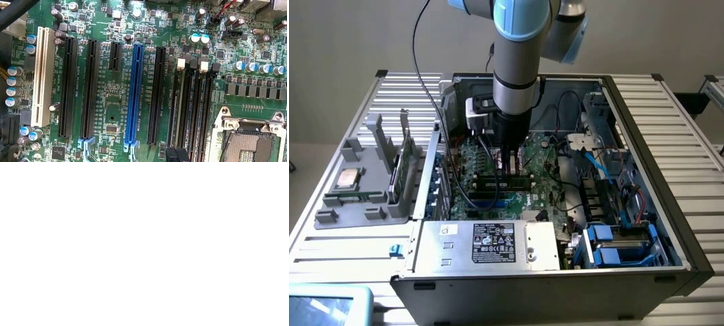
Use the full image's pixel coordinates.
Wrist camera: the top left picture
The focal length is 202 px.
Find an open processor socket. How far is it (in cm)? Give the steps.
Position in the image: (250, 156)
Edge pixels: (208, 140), (283, 150)
Span in the image = sqrt((283 - 208)**2 + (150 - 140)**2) = 76 px
Actual span ~ 7.9 cm
Distance = focal length * actual span / span in the image = 202 * 7.9 / 76 = 21.0 cm
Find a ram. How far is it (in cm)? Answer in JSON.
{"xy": [177, 115], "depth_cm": 19.4}
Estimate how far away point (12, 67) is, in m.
0.176
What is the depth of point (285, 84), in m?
0.200
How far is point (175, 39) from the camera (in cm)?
19.2
